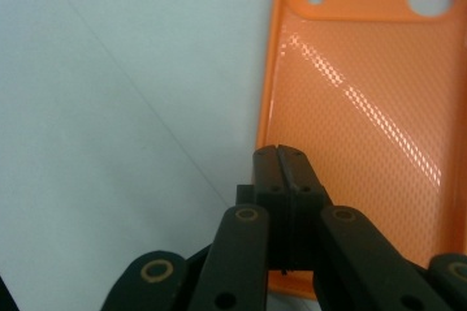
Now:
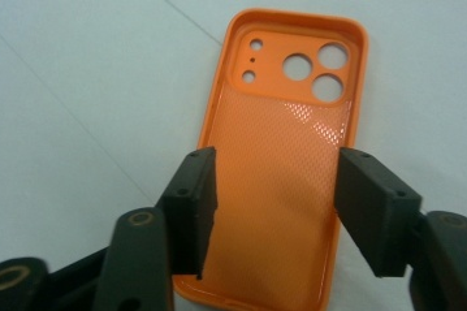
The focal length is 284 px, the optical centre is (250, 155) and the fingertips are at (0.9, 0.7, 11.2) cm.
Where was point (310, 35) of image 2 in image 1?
out of view
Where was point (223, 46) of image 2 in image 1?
out of view
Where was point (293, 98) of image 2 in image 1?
[381, 17]
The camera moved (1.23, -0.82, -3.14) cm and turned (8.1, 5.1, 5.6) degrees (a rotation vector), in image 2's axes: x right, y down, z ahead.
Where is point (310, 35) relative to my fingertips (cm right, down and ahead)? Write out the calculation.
In image 1: out of view, so can't triangulate
Estimated depth ≈ 16.1 cm
Right of the camera = (x − centre x) × depth ÷ focal length = (310 − 250) × 16.1 ÷ 284 = 3.4 cm
Down from the camera = (y − centre y) × depth ÷ focal length = (35 − 155) × 16.1 ÷ 284 = -6.8 cm
Offset = (right, down, depth) − fingertips = (3.4, -6.8, 16.1) − (0.9, 0.7, 11.2) = (2.5, -7.5, 4.9) cm
Between the fingers? no
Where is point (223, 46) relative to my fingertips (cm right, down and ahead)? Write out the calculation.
In image 1: out of view, so can't triangulate
Estimated depth ≈ 15.9 cm
Right of the camera = (x − centre x) × depth ÷ focal length = (223 − 250) × 15.9 ÷ 284 = -1.5 cm
Down from the camera = (y − centre y) × depth ÷ focal length = (46 − 155) × 15.9 ÷ 284 = -6.1 cm
Offset = (right, down, depth) − fingertips = (-1.5, -6.1, 15.9) − (0.9, 0.7, 11.2) = (-2.4, -6.8, 4.7) cm
Between the fingers? no
